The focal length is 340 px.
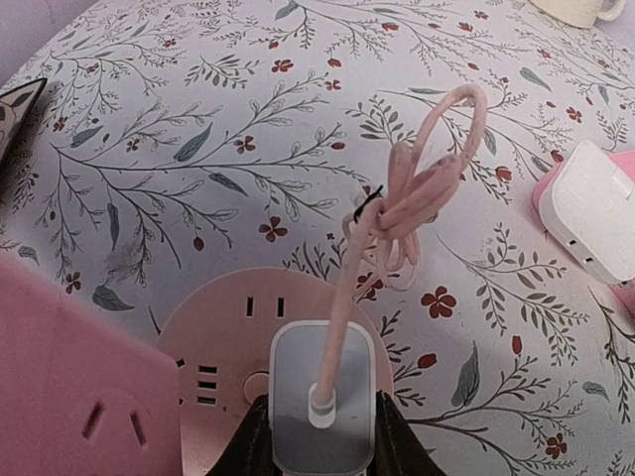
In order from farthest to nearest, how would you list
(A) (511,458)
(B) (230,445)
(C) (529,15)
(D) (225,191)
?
(C) (529,15) → (D) (225,191) → (A) (511,458) → (B) (230,445)

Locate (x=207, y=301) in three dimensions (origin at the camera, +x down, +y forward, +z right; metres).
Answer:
(0.027, 0.131, -0.045)

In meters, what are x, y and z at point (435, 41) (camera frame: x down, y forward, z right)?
(-0.163, 0.240, 0.098)

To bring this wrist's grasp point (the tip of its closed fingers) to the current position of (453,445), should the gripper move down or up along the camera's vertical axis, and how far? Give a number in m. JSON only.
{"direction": "down", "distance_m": 0.046}

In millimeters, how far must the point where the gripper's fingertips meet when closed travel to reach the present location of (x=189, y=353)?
61

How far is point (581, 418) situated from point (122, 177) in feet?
1.03

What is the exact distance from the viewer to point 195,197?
0.19 m

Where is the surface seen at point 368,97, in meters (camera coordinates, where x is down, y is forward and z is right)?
(-0.093, 0.213, 0.034)

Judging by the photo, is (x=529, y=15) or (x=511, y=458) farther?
(x=529, y=15)

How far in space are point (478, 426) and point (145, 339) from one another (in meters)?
0.17

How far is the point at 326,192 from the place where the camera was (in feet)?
0.61

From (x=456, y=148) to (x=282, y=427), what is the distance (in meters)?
0.18

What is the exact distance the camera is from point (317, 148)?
0.649ft

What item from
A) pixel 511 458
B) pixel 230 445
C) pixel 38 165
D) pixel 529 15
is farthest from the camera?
pixel 529 15

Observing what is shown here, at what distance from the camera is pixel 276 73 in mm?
229

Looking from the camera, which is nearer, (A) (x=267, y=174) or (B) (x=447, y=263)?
(B) (x=447, y=263)

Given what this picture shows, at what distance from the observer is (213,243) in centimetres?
17.6

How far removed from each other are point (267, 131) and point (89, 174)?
0.443ft

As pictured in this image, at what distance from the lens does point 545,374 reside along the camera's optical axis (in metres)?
0.14

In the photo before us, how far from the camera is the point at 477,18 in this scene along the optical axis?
25.8cm

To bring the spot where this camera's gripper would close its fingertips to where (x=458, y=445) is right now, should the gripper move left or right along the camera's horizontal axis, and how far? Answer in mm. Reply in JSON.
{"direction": "right", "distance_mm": 64}

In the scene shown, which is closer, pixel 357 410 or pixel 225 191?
pixel 357 410

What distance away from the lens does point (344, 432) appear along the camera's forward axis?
0.07m

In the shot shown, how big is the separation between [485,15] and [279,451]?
378 mm

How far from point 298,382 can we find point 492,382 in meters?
0.11

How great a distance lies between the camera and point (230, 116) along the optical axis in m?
0.21

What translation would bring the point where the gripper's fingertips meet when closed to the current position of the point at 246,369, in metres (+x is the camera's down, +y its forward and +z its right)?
(-0.002, 0.026, -0.029)
